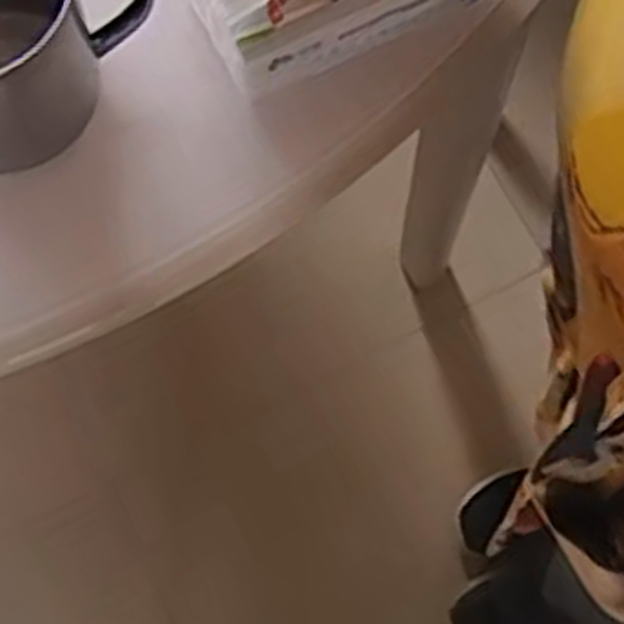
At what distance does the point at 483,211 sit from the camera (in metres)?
1.35

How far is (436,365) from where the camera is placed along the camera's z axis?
1412 mm

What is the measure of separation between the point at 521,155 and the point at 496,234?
107 mm

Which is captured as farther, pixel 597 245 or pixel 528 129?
pixel 528 129

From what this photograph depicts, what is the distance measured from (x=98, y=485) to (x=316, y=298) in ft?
1.15

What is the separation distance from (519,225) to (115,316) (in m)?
0.92

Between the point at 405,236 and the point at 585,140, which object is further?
the point at 405,236

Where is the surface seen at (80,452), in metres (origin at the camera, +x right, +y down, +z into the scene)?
(-0.280, 0.170, 1.320)

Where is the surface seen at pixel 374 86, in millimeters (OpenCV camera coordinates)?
(40, -144, 679)

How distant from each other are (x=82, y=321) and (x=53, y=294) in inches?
5.06

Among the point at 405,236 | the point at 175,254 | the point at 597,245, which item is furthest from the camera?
the point at 405,236

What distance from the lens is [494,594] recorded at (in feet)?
4.08

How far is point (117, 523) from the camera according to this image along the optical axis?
1357mm

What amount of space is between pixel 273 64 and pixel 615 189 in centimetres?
29.9

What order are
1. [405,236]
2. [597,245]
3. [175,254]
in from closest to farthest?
1. [597,245]
2. [175,254]
3. [405,236]

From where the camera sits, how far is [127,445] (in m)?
1.34

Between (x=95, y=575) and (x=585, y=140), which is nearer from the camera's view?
(x=585, y=140)

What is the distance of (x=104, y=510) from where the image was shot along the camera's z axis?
1.35 meters

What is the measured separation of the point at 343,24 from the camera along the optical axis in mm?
527

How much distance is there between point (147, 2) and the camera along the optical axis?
539 millimetres

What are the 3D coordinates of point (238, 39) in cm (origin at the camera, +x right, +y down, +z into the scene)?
(-3.5, -13.1, 51.0)

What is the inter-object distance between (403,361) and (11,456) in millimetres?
498

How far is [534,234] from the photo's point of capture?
1378 mm
